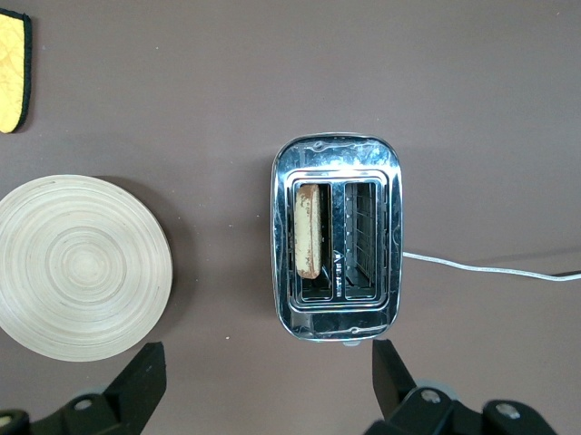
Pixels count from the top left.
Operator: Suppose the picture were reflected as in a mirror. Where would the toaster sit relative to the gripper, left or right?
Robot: Left
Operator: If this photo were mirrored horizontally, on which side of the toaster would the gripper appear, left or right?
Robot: Right
